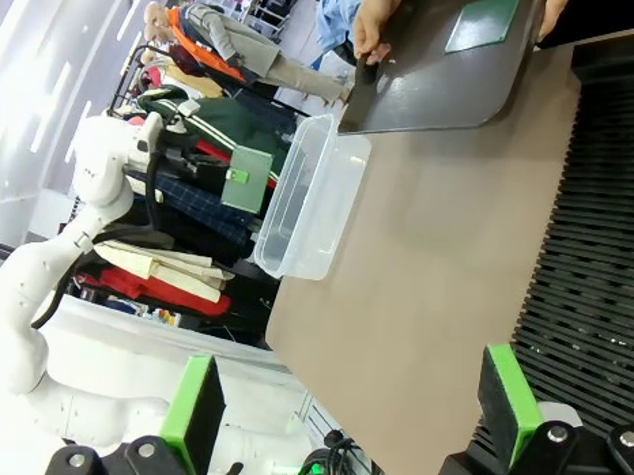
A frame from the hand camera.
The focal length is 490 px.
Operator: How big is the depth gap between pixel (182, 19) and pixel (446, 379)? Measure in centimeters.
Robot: 264.8
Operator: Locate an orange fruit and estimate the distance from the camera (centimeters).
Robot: can't see any orange fruit
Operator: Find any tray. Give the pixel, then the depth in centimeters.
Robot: (451, 89), 57.1 cm
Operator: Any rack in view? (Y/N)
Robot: Y
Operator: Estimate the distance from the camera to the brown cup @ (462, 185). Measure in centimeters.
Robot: brown cup not found
